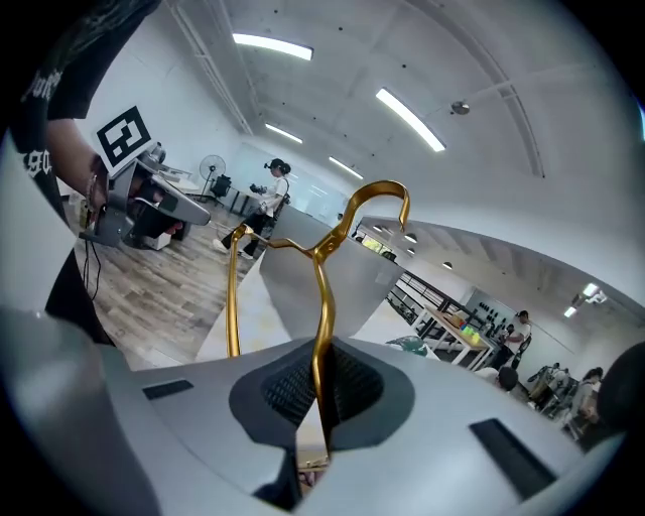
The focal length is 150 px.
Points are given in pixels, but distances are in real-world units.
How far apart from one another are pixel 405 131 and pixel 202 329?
5.311 metres

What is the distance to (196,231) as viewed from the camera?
2.436 m

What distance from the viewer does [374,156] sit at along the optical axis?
4808mm

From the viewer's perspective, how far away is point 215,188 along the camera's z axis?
198.74 inches

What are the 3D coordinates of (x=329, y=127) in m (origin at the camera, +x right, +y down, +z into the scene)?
(0.189, -4.654, 4.399)

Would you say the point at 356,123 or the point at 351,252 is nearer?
the point at 351,252

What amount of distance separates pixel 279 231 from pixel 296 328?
30.8 centimetres

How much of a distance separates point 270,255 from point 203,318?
47.82 inches

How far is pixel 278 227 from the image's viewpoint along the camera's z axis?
1.644 feet

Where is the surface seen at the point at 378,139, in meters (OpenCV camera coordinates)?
(1.685, -3.684, 3.839)

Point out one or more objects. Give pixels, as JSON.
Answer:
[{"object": "gold hanger", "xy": [324, 301]}]

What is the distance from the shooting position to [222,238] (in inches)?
111.57

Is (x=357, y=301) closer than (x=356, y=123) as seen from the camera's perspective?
Yes

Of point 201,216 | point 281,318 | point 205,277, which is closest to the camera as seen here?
point 201,216

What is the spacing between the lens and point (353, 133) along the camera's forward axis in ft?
13.693

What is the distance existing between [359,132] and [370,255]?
18.330ft

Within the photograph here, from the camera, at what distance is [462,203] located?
2.606 meters

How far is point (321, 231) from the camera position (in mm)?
329
